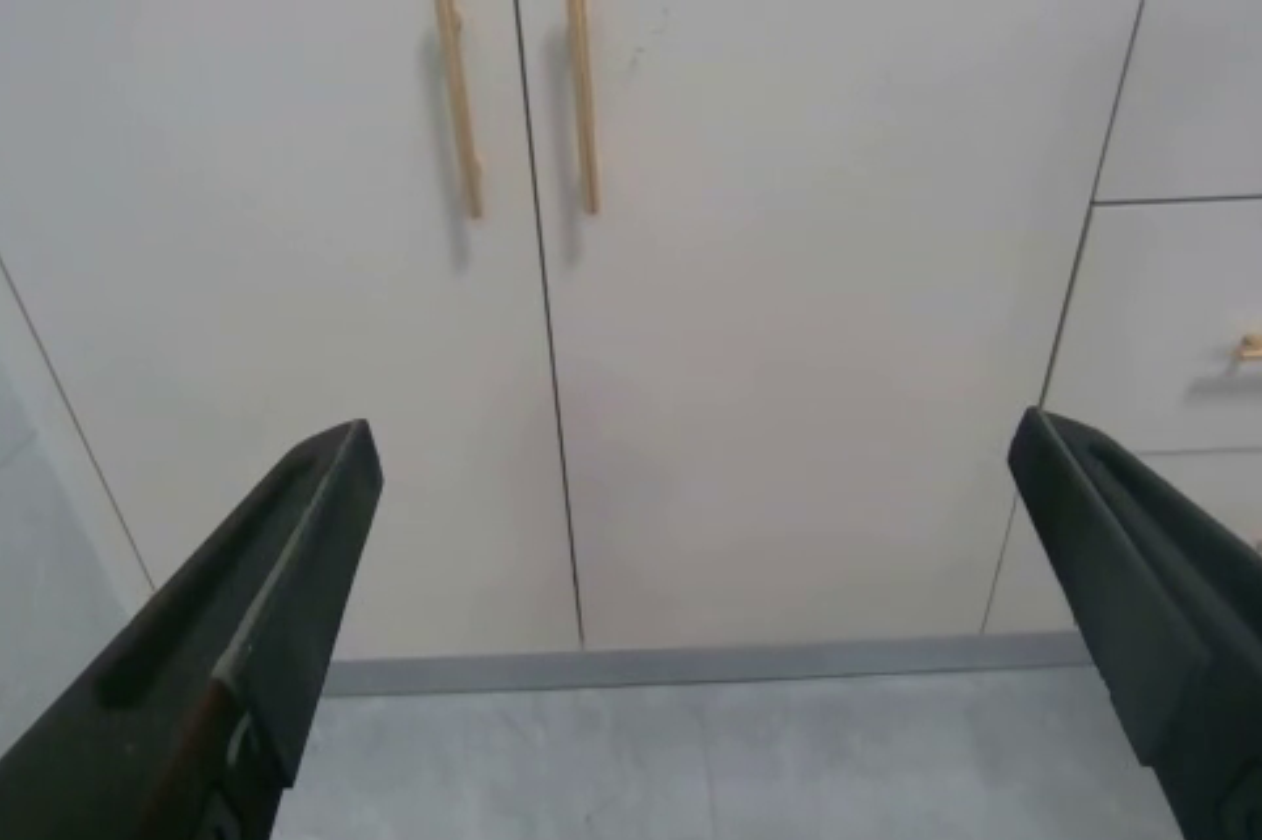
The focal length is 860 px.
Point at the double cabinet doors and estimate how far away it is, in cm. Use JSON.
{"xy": [509, 317], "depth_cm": 66.1}
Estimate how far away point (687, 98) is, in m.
0.568
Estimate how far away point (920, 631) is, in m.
0.887
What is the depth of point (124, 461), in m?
0.724
